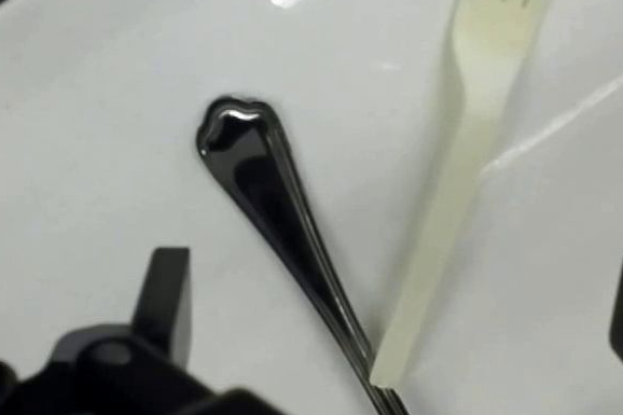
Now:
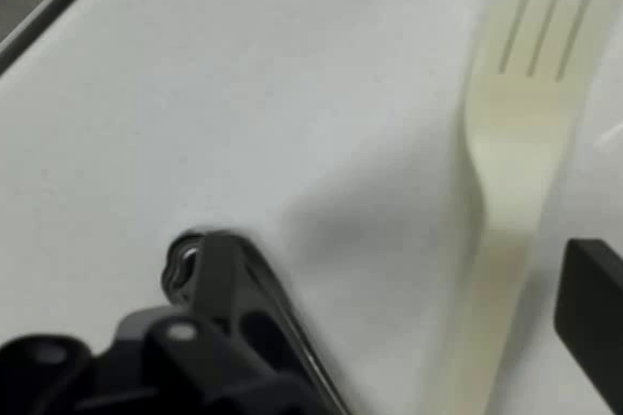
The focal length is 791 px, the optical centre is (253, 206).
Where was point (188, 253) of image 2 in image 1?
[224, 114]
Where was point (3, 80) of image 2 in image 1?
out of view
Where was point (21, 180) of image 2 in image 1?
[90, 33]
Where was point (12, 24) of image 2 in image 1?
out of view
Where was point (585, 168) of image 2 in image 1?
[534, 82]
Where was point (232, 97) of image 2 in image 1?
out of view
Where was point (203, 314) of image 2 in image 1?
on the gripper
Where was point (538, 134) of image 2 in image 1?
[507, 45]
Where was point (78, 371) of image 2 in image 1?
on the gripper
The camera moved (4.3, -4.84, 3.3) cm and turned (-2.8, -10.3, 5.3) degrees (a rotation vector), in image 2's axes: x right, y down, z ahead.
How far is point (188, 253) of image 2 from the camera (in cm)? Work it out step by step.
Same point in image 1: (224, 114)
Lens distortion: small
Corrected for the turn = (224, 114) rotated by (2.8, 10.3, -5.3) degrees = (357, 70)
Parallax in y = 70 - 253 = -183 px
Pixels from centre = 70 - 206 = -136 px
Depth = (focal length * move down - pixels from centre * move ahead) / parallax = (791 * (-4.84) - (-136) * 3.3) / (-183) = (-3828.44 - (-448.8)) / (-183) = -3379.64 / (-183) = 18.5 cm
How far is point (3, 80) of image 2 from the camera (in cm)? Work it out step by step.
Same point in image 1: out of view, so can't triangulate
Depth ≈ 17.4 cm
